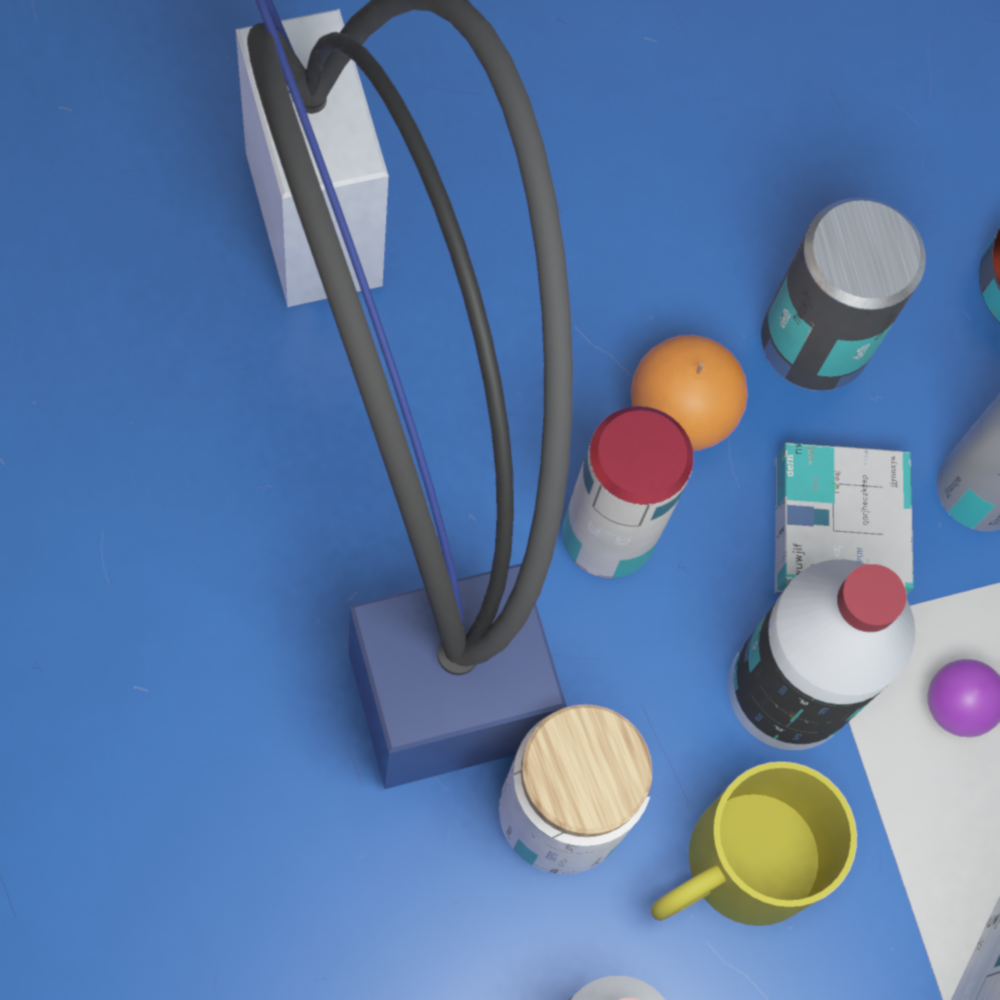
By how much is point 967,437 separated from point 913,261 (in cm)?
10.6

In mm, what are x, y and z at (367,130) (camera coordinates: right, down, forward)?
(-69, -194, 1040)

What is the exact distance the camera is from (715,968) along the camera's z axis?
3.433 feet

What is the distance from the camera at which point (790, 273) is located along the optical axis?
1.091m

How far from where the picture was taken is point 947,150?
4.011 feet

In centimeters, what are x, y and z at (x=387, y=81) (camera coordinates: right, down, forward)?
(-5.0, -18.4, 87.4)

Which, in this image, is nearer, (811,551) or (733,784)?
(733,784)

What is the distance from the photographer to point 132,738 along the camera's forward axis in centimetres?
106.2

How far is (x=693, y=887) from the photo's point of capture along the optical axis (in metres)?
0.993

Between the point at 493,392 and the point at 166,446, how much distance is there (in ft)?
1.029

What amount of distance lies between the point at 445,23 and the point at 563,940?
1.836 feet

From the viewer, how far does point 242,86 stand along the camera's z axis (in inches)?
43.23

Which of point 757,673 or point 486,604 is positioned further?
point 757,673

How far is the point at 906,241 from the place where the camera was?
106.1cm

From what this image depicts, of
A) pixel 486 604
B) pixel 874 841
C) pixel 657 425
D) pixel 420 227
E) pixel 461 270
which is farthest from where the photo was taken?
pixel 420 227

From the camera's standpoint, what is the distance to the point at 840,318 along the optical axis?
3.497ft

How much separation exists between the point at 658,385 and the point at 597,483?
12.0 centimetres
